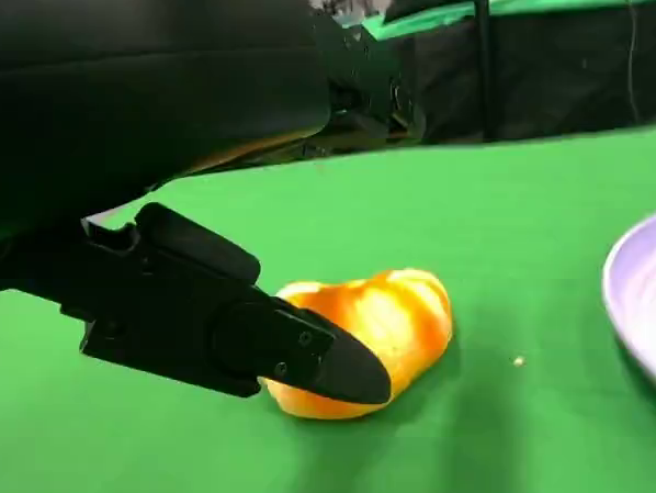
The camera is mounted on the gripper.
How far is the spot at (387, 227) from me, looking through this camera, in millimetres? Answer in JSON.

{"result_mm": 350}

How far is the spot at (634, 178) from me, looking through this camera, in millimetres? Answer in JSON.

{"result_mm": 312}

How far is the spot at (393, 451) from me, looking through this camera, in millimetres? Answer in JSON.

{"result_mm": 179}

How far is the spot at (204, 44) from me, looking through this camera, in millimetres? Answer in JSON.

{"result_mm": 65}

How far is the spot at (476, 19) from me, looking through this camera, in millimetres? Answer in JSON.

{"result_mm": 696}

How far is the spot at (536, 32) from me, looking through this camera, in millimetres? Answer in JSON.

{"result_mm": 679}

